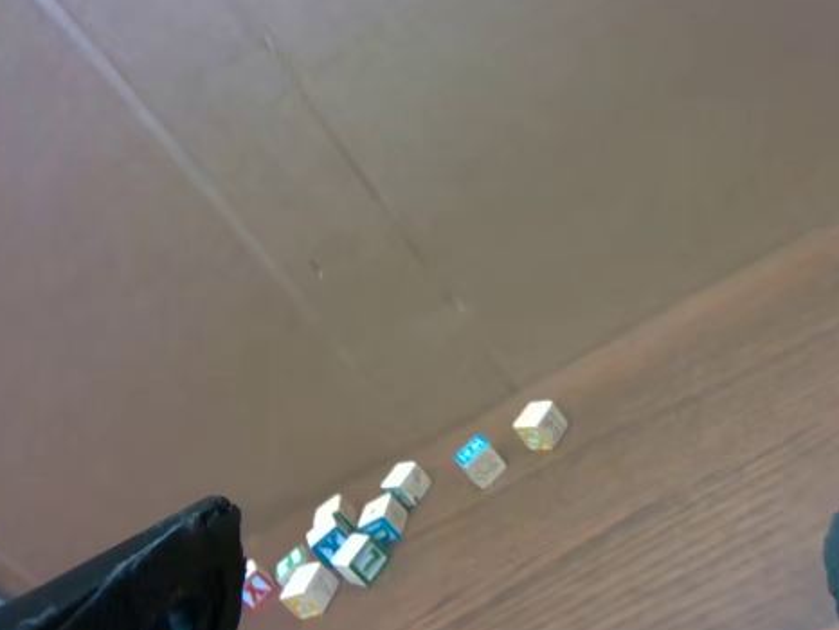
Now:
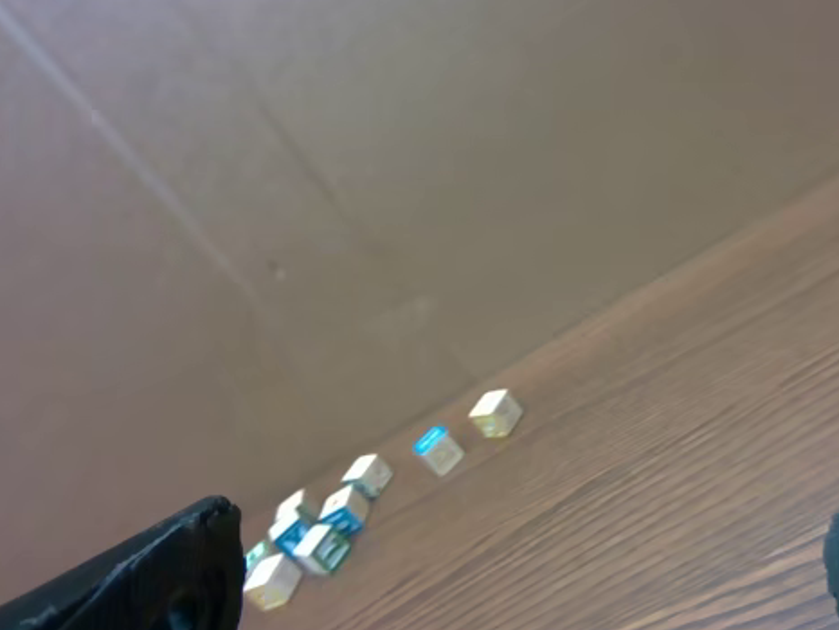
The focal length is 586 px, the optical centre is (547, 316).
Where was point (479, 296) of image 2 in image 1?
[524, 301]
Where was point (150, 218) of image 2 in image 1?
[196, 217]
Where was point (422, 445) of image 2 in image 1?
[463, 455]
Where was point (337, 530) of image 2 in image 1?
[375, 540]
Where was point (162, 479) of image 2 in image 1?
[202, 476]
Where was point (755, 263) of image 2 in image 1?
[819, 275]
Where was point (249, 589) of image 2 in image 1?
[286, 597]
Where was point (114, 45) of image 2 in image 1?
[165, 43]
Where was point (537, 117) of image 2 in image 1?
[590, 118]
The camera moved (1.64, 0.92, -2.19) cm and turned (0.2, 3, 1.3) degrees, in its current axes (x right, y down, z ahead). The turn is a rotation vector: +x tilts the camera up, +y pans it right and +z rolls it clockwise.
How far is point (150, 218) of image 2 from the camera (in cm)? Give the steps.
Same point in image 1: (196, 217)
Lens distortion: small
With the camera's turn undone = (196, 217) rotated by (-0.2, -3, -1.3) degrees = (151, 224)
Parallax in y = 224 − 218 = 6 px, too small to triangulate
Depth ≈ 58.7 cm
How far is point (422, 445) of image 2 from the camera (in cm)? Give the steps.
Same point in image 1: (463, 455)
Lens distortion: small
With the camera's turn undone = (463, 455) rotated by (-0.2, -3, -1.3) degrees = (435, 461)
Parallax in y = 461 − 445 = 16 px
Pixels from centre = 461 − 316 = 145 px
Depth = (focal length × move down − pixels from centre × move ahead) ÷ parallax = (586 × 0.92 − 145 × (-2.19)) ÷ 16 = (539.12 − (-317.55)) ÷ 16 = 856.67 ÷ 16 = 53.5 cm
